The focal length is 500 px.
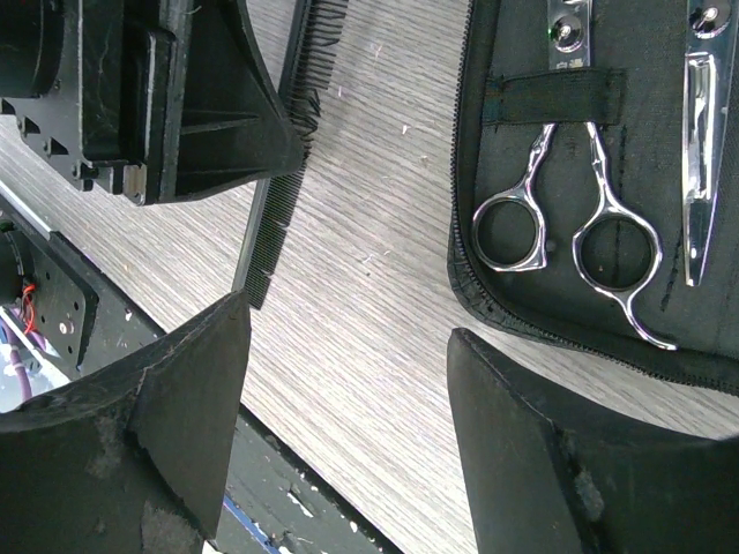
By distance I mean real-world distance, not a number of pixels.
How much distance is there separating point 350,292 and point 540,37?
122mm

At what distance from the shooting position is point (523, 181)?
0.539 ft

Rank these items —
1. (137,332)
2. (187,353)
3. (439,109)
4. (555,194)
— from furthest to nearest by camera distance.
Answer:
1. (137,332)
2. (439,109)
3. (555,194)
4. (187,353)

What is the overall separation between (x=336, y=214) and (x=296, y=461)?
0.445 feet

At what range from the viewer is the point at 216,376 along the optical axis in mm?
117

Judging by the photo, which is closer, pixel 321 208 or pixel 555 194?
pixel 555 194

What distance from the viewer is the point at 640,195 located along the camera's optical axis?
15.1 cm

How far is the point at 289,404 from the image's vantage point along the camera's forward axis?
10.18 inches

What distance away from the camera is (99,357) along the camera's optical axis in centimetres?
35.1

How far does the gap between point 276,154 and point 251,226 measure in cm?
5.7

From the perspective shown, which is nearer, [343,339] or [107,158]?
[107,158]

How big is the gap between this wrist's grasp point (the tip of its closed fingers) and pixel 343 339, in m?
0.083

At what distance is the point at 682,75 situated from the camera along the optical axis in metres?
0.141

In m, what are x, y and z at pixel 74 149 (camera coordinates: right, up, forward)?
(-0.079, 0.034, 0.130)

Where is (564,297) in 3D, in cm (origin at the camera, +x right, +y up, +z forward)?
(6.4, -0.7, 16.6)

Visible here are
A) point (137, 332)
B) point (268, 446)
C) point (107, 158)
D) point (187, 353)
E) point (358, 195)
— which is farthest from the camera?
point (137, 332)

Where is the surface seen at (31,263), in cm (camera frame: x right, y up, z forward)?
(-25.3, 1.0, 36.2)

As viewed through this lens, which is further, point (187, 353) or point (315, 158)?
point (315, 158)

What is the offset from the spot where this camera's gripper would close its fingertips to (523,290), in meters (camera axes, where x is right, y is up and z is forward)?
(0.061, 0.013, 0.022)

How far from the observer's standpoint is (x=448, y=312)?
7.88 inches

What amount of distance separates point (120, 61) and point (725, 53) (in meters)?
0.157

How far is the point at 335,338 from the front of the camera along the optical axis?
0.767ft

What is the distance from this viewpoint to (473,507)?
0.373ft

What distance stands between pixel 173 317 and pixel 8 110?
0.160 m

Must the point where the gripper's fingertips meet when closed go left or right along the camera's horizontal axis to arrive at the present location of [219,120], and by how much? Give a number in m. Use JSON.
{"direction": "left", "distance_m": 0.042}

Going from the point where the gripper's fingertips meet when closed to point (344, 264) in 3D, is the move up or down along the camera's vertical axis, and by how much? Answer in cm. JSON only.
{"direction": "up", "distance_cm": 2.3}

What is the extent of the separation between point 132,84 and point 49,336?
31.3 cm
